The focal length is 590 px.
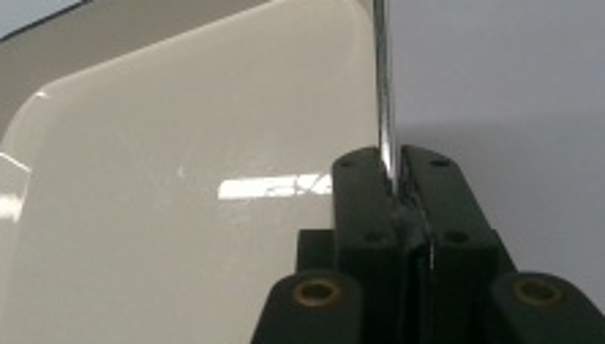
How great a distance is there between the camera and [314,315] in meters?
0.067

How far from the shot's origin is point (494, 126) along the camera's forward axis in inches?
6.61

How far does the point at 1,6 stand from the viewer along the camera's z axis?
35.8 centimetres

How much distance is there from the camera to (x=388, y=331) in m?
0.078

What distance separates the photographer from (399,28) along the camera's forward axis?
198 millimetres

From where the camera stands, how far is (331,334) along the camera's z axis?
0.064 meters

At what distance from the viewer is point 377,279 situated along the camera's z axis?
3.02 inches

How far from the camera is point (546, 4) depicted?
17.5cm

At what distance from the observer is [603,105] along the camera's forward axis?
0.509ft
